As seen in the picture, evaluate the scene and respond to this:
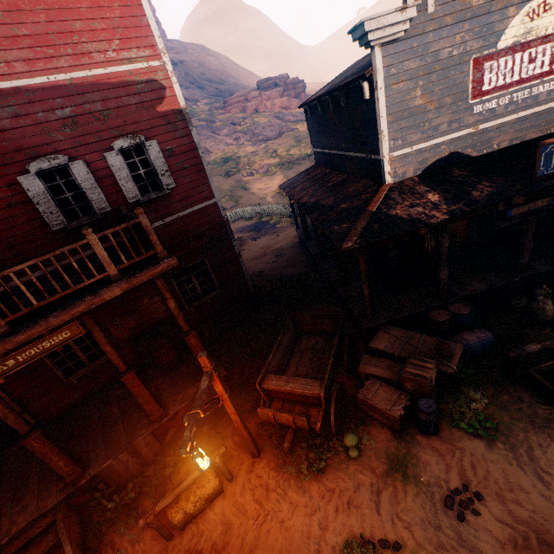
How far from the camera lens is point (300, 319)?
8.52 metres

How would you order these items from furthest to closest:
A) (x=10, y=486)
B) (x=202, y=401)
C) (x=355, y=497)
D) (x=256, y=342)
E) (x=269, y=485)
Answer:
(x=256, y=342), (x=10, y=486), (x=269, y=485), (x=355, y=497), (x=202, y=401)

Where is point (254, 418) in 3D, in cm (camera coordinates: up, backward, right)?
(-389, -762, -63)

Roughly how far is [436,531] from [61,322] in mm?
7593

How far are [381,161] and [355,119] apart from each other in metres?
1.97

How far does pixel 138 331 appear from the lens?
360 inches

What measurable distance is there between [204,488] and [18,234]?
7.47 meters

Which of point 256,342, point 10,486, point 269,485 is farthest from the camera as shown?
point 256,342

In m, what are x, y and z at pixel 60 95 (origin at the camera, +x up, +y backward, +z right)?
(4.42, -6.75, -5.28)

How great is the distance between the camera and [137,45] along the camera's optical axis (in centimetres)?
743

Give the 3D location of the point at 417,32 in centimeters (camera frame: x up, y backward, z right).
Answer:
(594, -673, 342)

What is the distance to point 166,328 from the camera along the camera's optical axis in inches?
359

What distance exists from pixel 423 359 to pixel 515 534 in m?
3.04

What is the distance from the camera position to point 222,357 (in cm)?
966

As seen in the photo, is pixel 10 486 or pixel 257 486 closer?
pixel 257 486

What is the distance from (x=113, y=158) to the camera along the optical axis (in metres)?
7.64

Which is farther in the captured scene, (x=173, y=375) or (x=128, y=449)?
(x=173, y=375)

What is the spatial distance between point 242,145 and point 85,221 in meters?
39.8

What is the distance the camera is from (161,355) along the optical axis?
27.6 feet

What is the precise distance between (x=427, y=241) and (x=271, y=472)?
22.1 feet

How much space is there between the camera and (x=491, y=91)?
756cm

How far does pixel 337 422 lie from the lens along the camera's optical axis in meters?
6.36

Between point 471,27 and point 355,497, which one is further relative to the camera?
point 471,27
